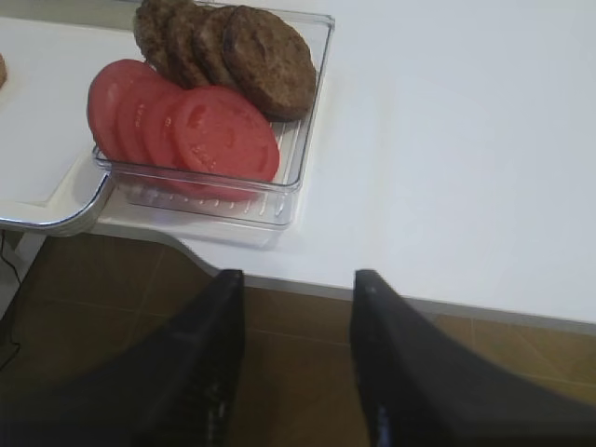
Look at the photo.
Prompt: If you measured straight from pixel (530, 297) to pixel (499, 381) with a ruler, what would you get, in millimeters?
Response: 258 mm.

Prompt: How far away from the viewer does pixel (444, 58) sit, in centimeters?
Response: 43.6 cm.

